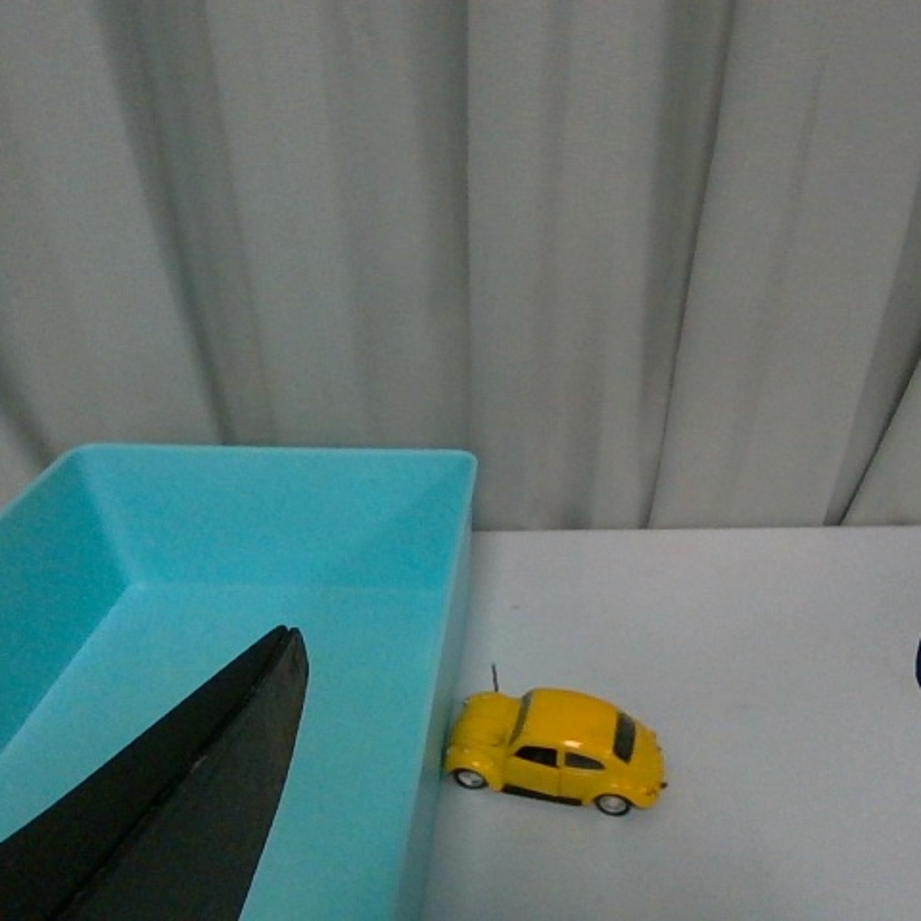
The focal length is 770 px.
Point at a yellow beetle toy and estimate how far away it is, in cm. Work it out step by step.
Position in the image: (557, 751)
Opposite edges: (549, 799), (570, 690)
Apparent size = sqrt((570 - 549)^2 + (799 - 690)^2) = 111 px
Physical size: about 5.2 cm
Distance = focal length * physical size / apparent size = 770 * 5.2 / 111 = 36.1 cm
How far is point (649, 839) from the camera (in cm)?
35.5
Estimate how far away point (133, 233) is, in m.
0.410
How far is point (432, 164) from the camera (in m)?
0.411
